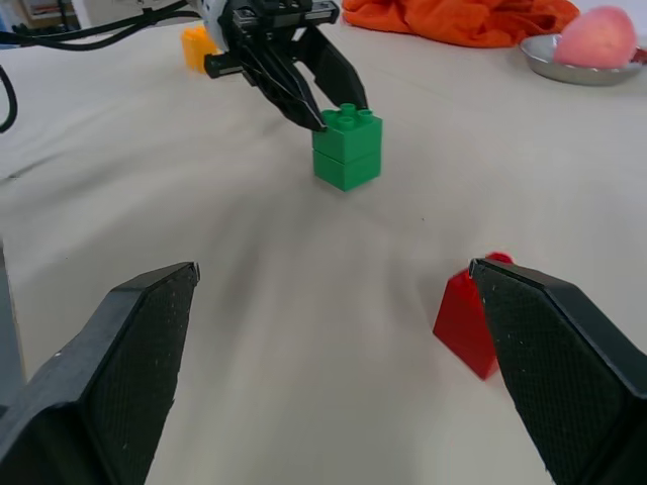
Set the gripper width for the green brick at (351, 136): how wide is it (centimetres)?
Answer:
In reality, the green brick at (351, 136) is 4.5 cm wide.
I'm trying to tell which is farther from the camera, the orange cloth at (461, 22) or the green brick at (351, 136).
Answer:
For the orange cloth at (461, 22) versus the green brick at (351, 136), the deeper object is the orange cloth.
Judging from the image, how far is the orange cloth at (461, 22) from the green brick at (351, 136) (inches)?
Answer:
The segment joining the orange cloth at (461, 22) and the green brick at (351, 136) has a length of 16.4 in.
